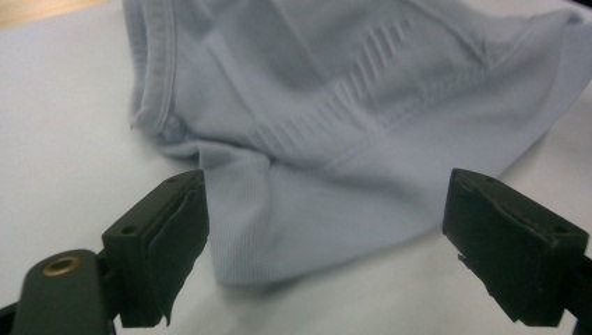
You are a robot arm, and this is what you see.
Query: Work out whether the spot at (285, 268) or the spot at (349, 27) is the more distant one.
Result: The spot at (349, 27)
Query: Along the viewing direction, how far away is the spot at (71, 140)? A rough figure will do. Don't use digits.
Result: Seventeen centimetres
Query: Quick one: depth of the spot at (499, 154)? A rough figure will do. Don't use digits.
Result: Seventeen centimetres
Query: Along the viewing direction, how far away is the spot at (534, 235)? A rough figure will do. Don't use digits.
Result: Six centimetres
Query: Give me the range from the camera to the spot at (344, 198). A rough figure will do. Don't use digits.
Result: Fifteen centimetres
